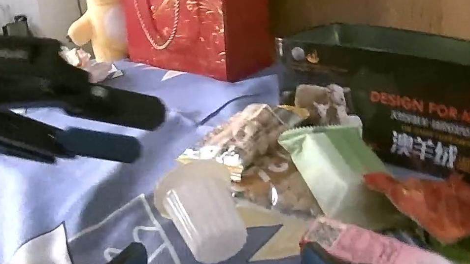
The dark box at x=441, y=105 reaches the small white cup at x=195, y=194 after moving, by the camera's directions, 154 millimeters to the left, 52 millimeters down and 28 millimeters back.
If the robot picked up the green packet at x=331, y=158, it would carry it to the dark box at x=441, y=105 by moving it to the right in the frame.
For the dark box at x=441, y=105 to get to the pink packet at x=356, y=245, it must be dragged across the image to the left.
